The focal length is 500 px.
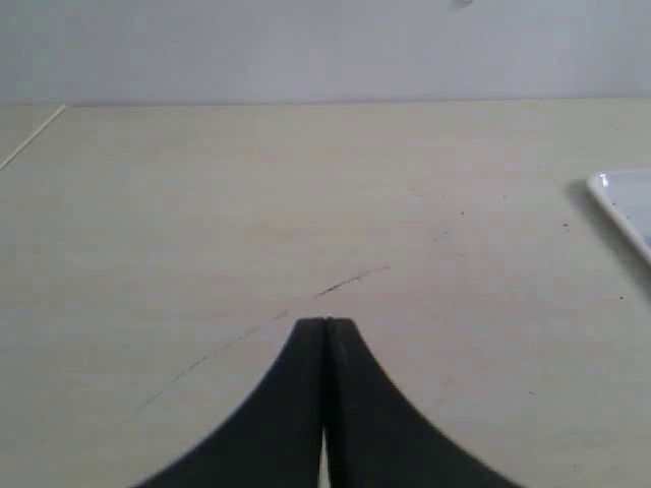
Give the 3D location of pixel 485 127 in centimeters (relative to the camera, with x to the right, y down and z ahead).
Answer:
(19.4, -11.2, 60.2)

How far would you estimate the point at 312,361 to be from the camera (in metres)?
0.09

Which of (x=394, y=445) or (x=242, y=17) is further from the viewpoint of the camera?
(x=242, y=17)

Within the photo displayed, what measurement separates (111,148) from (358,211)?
31.4 centimetres

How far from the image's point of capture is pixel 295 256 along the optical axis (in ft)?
1.36

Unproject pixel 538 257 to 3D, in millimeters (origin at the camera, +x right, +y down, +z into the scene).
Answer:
(172, 29, 403)

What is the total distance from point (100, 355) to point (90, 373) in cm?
1.4

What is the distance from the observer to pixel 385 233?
43.6 cm

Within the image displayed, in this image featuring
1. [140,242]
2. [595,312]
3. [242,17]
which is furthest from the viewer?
[242,17]

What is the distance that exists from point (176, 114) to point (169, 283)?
340 mm

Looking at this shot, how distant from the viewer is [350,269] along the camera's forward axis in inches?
15.65

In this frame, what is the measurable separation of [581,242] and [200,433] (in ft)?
1.08

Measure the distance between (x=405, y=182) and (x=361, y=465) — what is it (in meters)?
0.45

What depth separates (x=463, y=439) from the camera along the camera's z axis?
28.0 cm

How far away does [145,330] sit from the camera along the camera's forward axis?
352 mm

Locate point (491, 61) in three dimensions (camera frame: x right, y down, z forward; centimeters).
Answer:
(21.5, -20.5, 64.7)

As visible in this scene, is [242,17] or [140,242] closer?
[140,242]

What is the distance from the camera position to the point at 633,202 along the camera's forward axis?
460 millimetres

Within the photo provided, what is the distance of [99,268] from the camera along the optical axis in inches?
16.03

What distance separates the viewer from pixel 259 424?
73 mm

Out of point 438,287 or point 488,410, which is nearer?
point 488,410

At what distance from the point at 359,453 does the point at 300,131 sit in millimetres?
562

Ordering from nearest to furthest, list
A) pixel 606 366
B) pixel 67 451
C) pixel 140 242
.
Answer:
pixel 67 451 < pixel 606 366 < pixel 140 242
